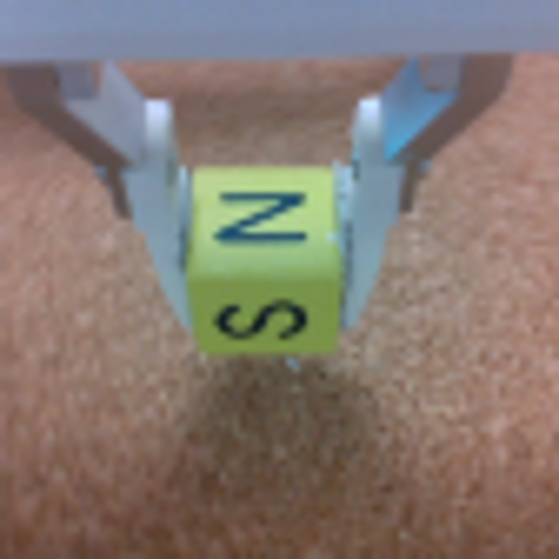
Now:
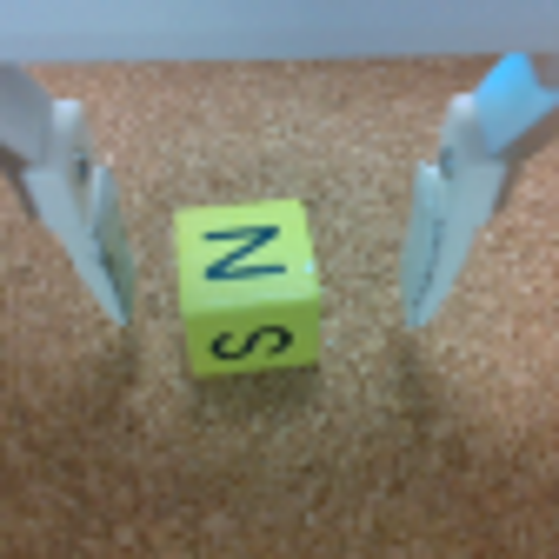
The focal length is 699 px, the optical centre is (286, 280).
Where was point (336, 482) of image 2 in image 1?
[418, 496]
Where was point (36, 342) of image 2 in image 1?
[89, 421]
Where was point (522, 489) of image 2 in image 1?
out of view
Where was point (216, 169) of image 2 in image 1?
hidden
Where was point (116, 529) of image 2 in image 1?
out of view
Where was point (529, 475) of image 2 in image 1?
out of view
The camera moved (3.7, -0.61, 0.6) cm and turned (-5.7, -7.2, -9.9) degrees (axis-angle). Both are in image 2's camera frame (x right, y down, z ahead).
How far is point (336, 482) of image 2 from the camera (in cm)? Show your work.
Same point in image 1: (418, 496)
Lens distortion: small
With the camera's turn undone = (418, 496) rotated by (5.7, 7.2, 9.9) degrees = (473, 454)
Parallax in x = 473 - 336 = 137 px
Pixels from centre = 473 - 286 = 187 px
Depth = (focal length × move right - pixels from centre × move ahead) / parallax = (699 × 3.7 - 187 × 0.6) / 137 = (2586.3 - 112.2) / 137 = 2474.1 / 137 = 18.1 cm
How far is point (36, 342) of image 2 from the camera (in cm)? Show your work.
Same point in image 1: (89, 421)
Lens distortion: small
With the camera's turn undone = (89, 421) rotated by (5.7, 7.2, 9.9) degrees = (168, 320)
Parallax in x = 168 - 36 = 132 px
Pixels from centre = 168 - 286 = -118 px
Depth = (focal length × move right - pixels from centre × move ahead) / parallax = (699 × 3.7 - (-118) × 0.6) / 132 = (2586.3 - (-70.8)) / 132 = 2657.1 / 132 = 20.1 cm
